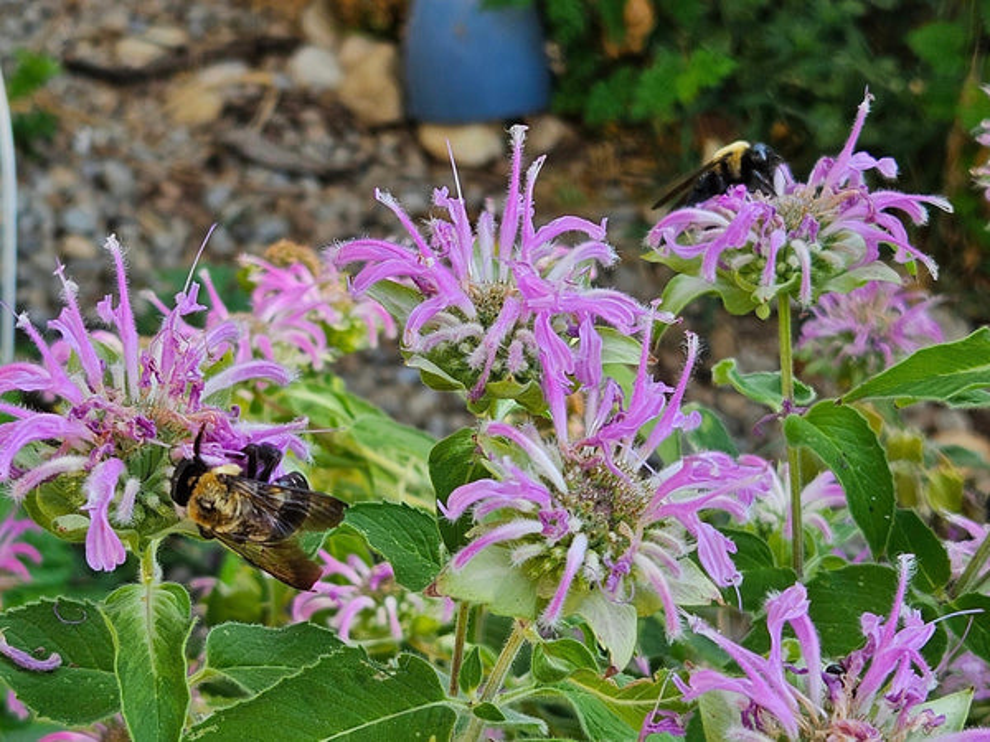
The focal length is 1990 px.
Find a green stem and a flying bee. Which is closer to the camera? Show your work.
Green stem: pixel (791, 449), depth ≈ 37.4 cm
Flying bee: pixel (256, 510), depth ≈ 33.0 cm
Depths: 33.0 < 37.4
Closer to the camera: flying bee
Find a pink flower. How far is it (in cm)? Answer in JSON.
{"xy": [796, 233], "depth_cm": 38.1}
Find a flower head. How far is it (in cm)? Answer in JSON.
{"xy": [606, 498], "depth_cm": 33.0}
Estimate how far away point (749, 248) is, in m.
0.383
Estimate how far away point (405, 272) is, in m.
0.344
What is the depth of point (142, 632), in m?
0.327
